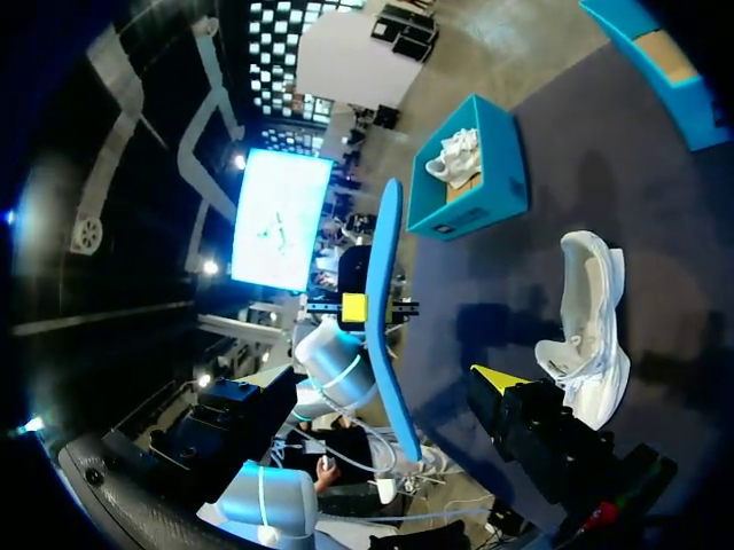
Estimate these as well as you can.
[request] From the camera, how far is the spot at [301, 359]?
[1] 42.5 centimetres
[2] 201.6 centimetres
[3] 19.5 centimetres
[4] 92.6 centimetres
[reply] 1
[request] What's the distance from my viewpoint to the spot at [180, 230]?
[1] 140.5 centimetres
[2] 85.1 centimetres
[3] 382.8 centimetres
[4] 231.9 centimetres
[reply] 3
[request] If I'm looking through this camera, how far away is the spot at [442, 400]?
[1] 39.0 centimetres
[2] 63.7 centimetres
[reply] 2
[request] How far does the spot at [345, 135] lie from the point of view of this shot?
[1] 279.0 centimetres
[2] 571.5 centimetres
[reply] 2
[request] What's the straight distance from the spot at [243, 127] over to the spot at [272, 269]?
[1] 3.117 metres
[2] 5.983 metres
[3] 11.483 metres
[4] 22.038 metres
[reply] 2
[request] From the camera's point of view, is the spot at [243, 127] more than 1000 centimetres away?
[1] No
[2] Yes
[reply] 1
